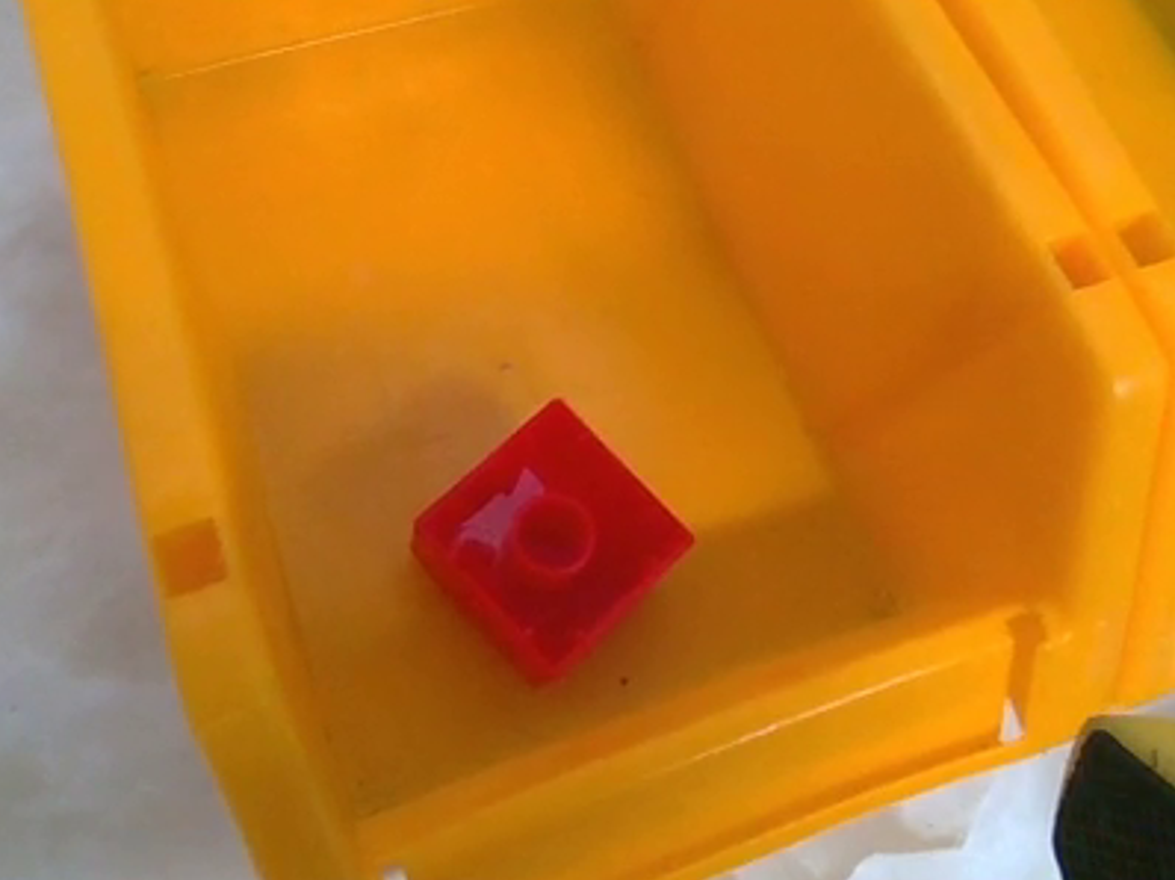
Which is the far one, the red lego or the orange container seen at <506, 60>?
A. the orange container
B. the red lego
A.
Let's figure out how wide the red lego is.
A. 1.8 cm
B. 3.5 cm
B.
